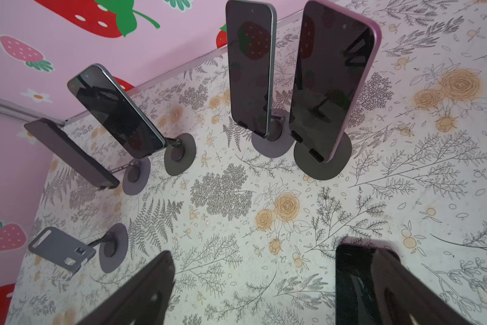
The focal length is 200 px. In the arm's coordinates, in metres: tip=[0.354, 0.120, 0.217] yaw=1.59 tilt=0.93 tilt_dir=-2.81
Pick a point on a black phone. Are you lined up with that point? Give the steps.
Black phone: pixel (93, 86)
Going straight down, the gripper lands at: (329, 246)
Error right in the picture: about -0.299 m
Error up in the picture: about 0.210 m
Picture right, in the arm's axes = (cos(yaw), sin(yaw)) = (cos(1.59), sin(1.59)) = (-0.019, 1.000)
Picture up, in the arm's axes = (-sin(yaw), cos(yaw)) = (-1.000, -0.019)
Move = error right * picture right + error up * picture up = -0.299 * (-0.019, 1.000) + 0.210 * (-1.000, -0.019) = (-0.204, -0.303) m
New position = tip + move = (0.354, 0.120) + (-0.204, -0.303) = (0.150, -0.183) m
Distance to move = sqrt((-0.204)^2 + (-0.303)^2) = 0.365 m
Lined up (within 0.02 m)? 0.365 >= 0.02, so no
